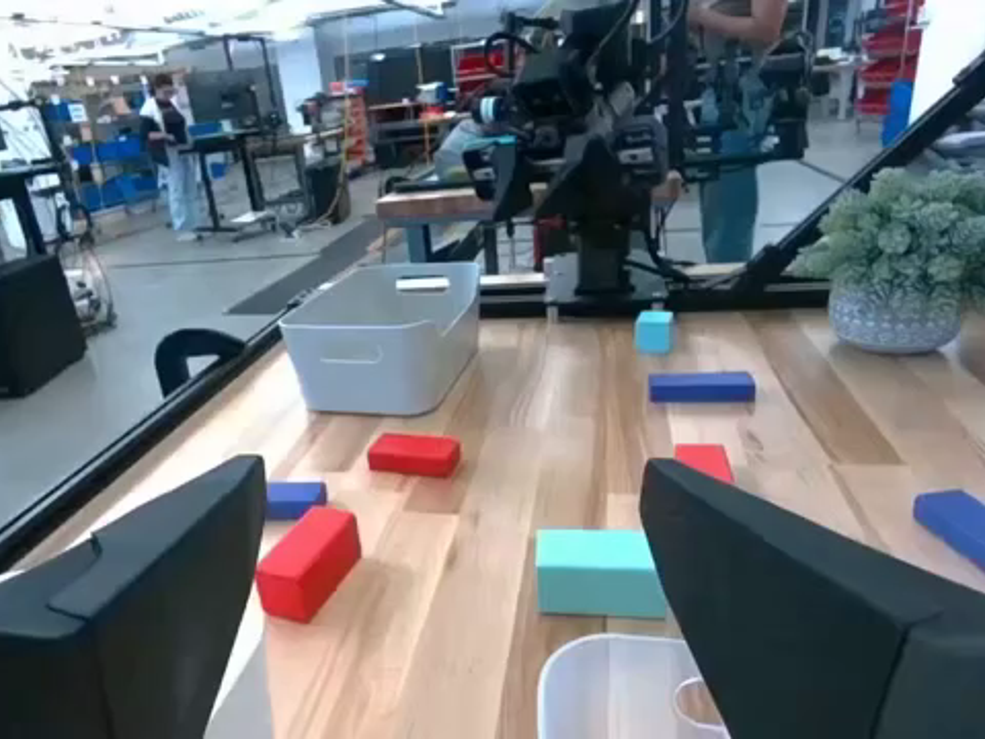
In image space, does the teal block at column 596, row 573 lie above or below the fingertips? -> below
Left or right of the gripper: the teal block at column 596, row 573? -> right
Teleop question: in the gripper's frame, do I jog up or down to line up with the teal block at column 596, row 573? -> down
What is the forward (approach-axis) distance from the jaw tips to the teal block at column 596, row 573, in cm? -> 16.9 centimeters
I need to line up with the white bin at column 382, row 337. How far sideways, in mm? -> left 31 millimeters
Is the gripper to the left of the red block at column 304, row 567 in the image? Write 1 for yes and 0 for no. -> 0
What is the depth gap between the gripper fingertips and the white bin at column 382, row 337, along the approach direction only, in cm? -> 40.7 centimeters
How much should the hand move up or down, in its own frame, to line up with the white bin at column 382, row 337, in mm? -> down 95 millimeters
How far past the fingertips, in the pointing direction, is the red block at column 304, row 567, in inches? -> 7.6 inches
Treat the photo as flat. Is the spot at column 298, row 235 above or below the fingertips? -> above
